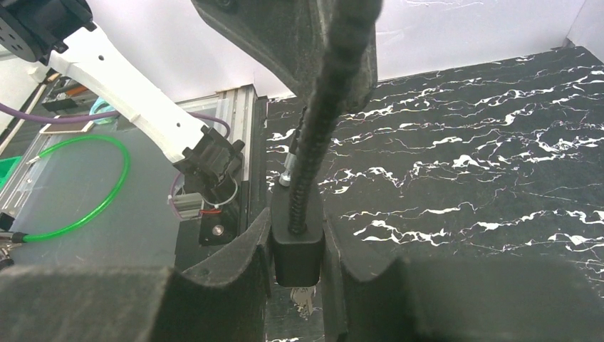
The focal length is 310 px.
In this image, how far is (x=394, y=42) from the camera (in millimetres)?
694

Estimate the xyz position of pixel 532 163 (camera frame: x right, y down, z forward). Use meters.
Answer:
(0.383, -0.018, 0.509)

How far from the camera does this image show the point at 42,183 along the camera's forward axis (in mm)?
687

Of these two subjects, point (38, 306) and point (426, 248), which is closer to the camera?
point (38, 306)

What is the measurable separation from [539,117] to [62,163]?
101.5 cm

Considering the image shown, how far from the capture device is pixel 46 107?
0.846m

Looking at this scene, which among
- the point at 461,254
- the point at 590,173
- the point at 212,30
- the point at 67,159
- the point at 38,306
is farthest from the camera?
the point at 67,159

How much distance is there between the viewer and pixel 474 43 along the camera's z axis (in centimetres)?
70.7

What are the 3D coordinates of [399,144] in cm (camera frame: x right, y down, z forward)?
(18.2, -5.5, 58.1)

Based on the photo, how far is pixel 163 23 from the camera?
628mm

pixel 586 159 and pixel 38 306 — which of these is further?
pixel 586 159

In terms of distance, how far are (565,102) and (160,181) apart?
0.802 meters

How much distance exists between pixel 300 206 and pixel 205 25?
659 millimetres

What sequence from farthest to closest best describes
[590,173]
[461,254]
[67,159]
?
[67,159]
[590,173]
[461,254]

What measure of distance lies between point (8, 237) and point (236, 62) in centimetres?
57.8

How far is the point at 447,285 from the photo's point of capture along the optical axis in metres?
0.034

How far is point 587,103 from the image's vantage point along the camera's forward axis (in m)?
0.565

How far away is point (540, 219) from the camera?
45.1 centimetres

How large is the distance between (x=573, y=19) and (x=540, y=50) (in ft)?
0.249

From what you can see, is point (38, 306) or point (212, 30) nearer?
point (38, 306)

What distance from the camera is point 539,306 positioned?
3.2 cm

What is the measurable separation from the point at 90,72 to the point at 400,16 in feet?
1.905

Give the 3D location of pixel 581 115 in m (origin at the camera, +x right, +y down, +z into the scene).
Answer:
(0.504, -0.105, 0.552)
